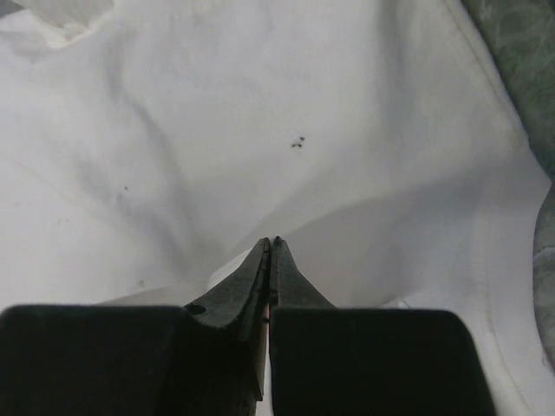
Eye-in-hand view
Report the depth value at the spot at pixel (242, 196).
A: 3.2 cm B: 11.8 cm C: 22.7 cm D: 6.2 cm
C: 22.7 cm
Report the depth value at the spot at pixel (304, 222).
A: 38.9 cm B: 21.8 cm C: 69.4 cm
B: 21.8 cm
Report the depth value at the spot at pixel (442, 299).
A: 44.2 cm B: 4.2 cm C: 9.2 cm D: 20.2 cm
D: 20.2 cm
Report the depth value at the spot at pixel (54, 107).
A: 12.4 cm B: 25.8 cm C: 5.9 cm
B: 25.8 cm
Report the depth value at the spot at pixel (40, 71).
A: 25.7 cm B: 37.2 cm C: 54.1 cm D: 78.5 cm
A: 25.7 cm
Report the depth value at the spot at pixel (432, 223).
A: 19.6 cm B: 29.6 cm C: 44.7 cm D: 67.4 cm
A: 19.6 cm
